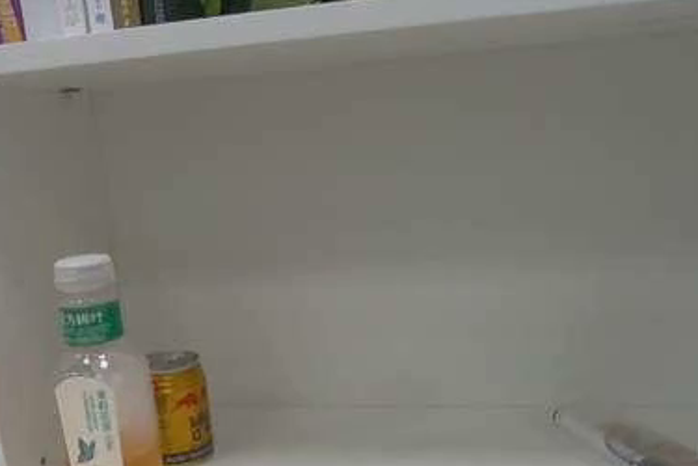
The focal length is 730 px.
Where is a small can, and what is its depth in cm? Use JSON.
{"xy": [179, 407], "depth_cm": 61.5}
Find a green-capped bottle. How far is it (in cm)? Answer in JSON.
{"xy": [99, 418], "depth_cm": 49.7}
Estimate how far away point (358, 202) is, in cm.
67.9
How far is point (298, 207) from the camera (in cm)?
69.3
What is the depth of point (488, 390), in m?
0.70
